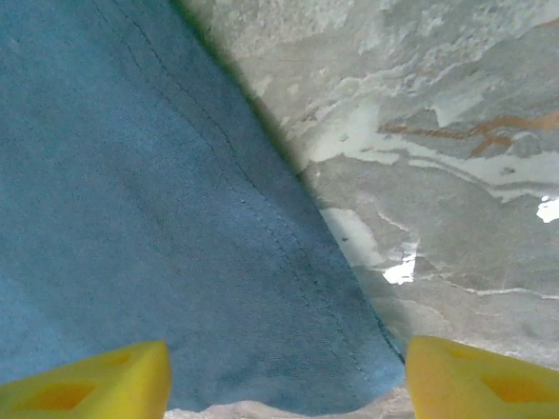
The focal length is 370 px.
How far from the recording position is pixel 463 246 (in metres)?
0.10

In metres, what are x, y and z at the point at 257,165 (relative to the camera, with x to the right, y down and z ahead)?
(-0.006, -0.012, 0.105)

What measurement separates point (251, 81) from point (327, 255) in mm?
53

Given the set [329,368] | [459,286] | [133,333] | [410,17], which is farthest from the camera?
[133,333]

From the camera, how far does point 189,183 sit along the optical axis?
0.12 m

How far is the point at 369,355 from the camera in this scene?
12.0 cm

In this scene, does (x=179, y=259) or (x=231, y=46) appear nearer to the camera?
(x=231, y=46)

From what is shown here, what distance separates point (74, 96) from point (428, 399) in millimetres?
132

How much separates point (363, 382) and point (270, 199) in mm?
72

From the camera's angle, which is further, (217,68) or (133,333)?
(133,333)

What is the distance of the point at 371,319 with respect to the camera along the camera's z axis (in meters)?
0.12

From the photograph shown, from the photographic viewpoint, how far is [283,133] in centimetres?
10.1

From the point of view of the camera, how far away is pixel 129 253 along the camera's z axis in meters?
0.14

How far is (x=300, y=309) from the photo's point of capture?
0.398 ft

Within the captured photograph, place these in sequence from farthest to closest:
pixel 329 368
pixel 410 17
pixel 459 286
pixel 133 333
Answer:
pixel 133 333 > pixel 329 368 > pixel 459 286 > pixel 410 17

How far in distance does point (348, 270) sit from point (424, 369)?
0.04 m

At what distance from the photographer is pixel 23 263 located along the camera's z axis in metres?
0.17

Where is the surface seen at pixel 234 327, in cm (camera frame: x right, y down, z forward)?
(-1.6, 4.3, 13.6)

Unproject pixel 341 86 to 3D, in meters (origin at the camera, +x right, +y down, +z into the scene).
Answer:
(0.015, -0.030, 0.090)

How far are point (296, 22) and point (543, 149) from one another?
6.3cm

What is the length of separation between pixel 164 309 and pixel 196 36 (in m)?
0.10

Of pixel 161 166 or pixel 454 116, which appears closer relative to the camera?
pixel 454 116

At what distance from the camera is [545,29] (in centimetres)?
7.2
